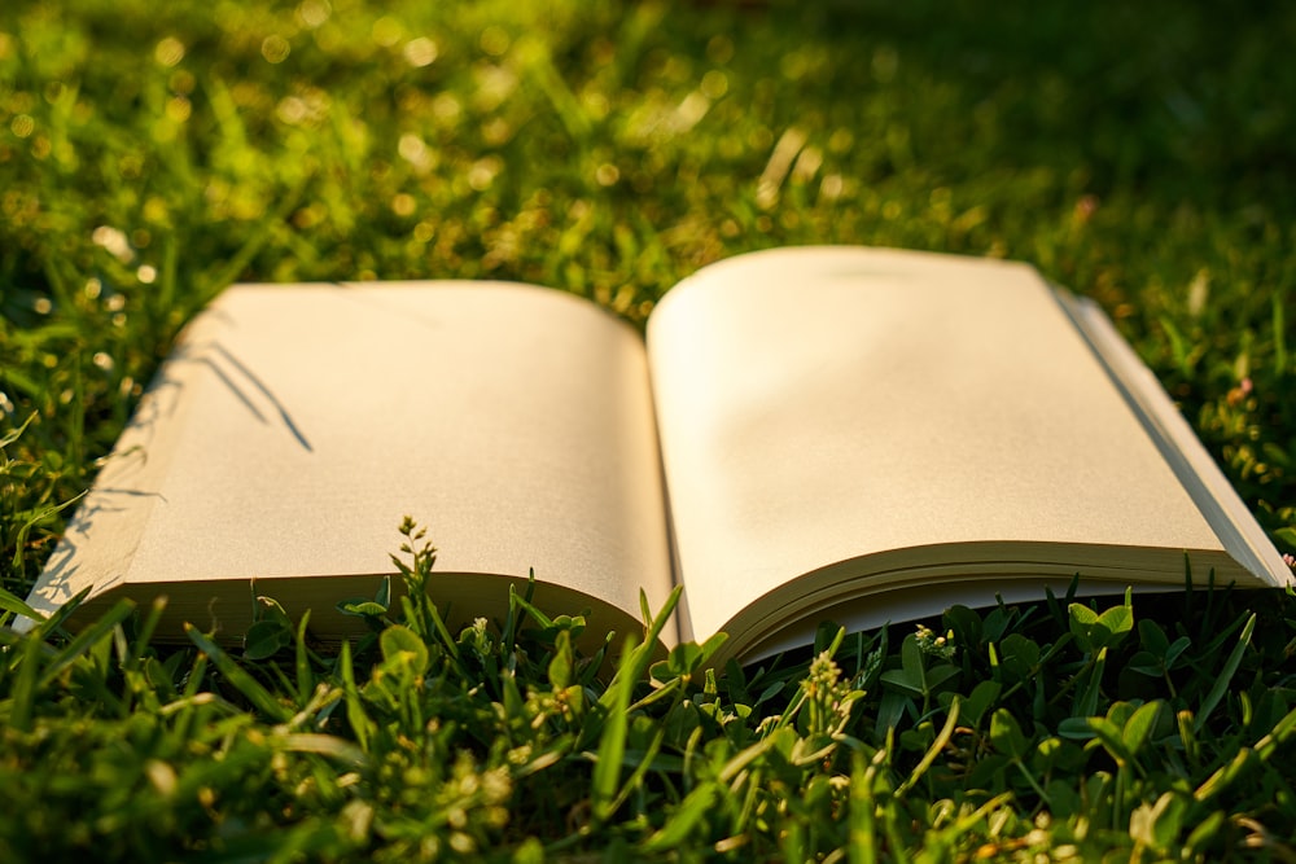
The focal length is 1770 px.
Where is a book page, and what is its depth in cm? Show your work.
Location: (385, 448)
Edge pixels: (90, 495), (655, 433)
Span in pixels = sqrt((655 - 90)^2 + (495 - 433)^2) = 568 px
Actual span: about 14.0 cm
Distance from the camera = focal length * actual span / span in pixels = 1770 * 14.0 / 568 = 43.6 cm
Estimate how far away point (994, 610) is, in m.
0.423
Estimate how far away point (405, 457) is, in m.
0.432
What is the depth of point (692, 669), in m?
0.397
